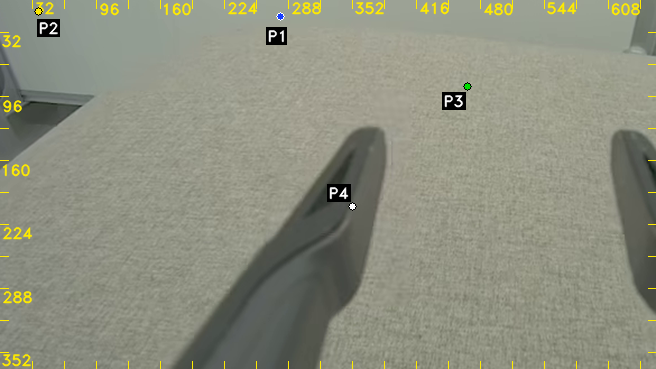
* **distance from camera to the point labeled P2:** 910 millimeters.
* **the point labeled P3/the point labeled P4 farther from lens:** The point labeled P3.
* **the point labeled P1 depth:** 803 millimeters.
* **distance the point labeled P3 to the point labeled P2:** 774 millimeters.
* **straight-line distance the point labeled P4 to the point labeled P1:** 758 millimeters.
